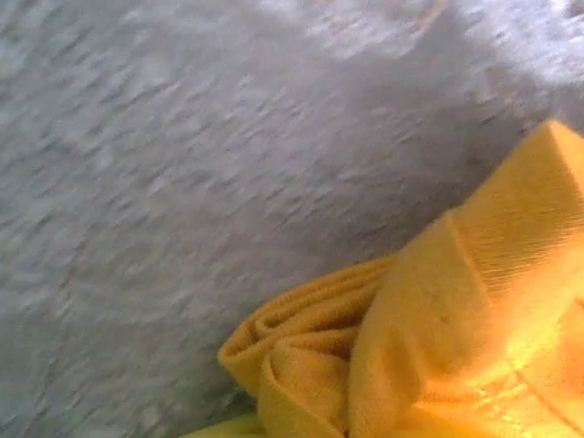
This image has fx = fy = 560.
Quick one: depth of point (367, 375)? I need it in millimetres.
73 mm
How far is point (14, 127) away from point (386, 297)? I need it in millimetres.
49 mm
Please give distance of point (73, 103) from point (367, 375). I need it in millimetres.
48 mm
Report the depth value at point (510, 103). I need it in millimetres.
87 mm
What's farther from the viewpoint: point (487, 415) or point (73, 103)?
Point (487, 415)
What's the depth to point (40, 96)? I need it in millimetres.
59 mm
What is the distance between point (510, 103) and point (40, 96), measured point to point? I need it in millimetres.
67 mm
